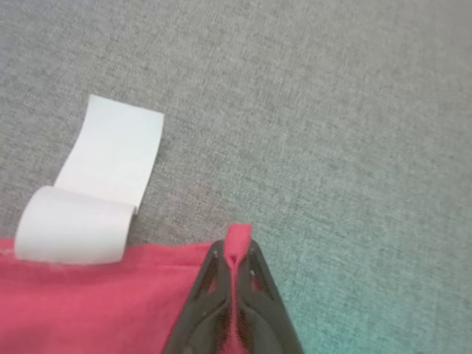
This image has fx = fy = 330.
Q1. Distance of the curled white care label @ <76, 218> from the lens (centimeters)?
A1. approx. 8.9 cm

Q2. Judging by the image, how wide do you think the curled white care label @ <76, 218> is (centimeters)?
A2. approx. 2.7 cm

